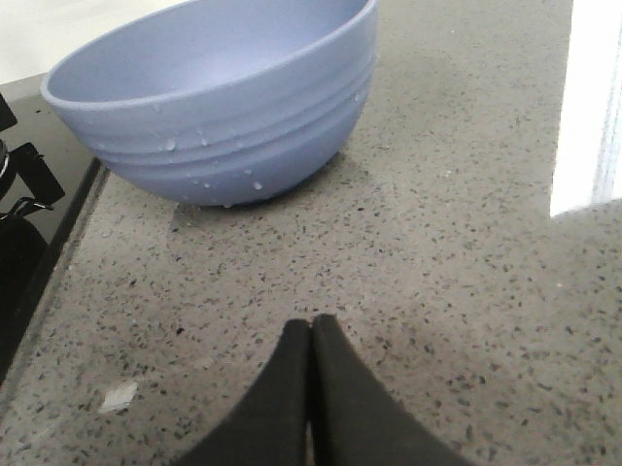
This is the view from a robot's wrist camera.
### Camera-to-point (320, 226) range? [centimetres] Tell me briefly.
The z-distance from the camera to point (320, 226) is 20.6 centimetres.

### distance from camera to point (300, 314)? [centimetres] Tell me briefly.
The range from the camera to point (300, 314) is 16.9 centimetres.

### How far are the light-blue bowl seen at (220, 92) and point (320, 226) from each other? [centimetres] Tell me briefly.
The distance separating the light-blue bowl seen at (220, 92) and point (320, 226) is roughly 7.5 centimetres.

